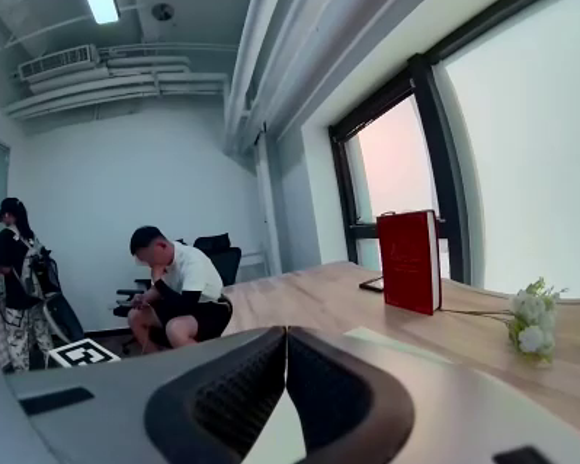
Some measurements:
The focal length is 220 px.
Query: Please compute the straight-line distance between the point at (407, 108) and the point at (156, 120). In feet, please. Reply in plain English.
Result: That's roughly 8.6 feet.
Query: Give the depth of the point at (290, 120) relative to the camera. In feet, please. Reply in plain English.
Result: Approximately 6.2 feet.
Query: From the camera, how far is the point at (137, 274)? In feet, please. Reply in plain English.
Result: 7.0 feet, roughly.
